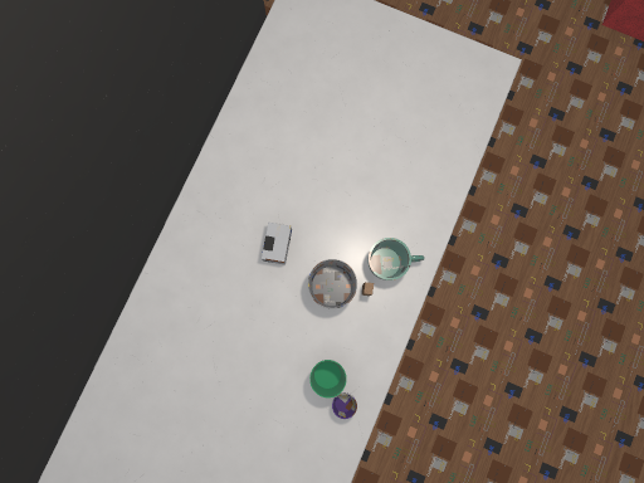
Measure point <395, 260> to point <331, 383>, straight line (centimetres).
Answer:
about 30.4 centimetres
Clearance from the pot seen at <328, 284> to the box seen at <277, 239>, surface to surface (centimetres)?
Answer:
about 6.3 centimetres
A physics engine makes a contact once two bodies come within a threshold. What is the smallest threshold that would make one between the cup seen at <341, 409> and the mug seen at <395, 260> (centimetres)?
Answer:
about 25.0 centimetres
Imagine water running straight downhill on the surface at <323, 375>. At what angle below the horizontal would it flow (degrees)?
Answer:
about 0°
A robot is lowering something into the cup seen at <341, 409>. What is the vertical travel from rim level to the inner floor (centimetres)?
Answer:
about 3.5 centimetres
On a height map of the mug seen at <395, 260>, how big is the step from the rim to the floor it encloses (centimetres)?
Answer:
about 7.7 centimetres
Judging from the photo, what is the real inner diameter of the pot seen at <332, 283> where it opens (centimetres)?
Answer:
about 10.1 centimetres
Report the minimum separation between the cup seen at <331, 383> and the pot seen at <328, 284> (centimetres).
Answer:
about 10.4 centimetres
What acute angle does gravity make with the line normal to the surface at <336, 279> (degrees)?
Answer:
about 0°
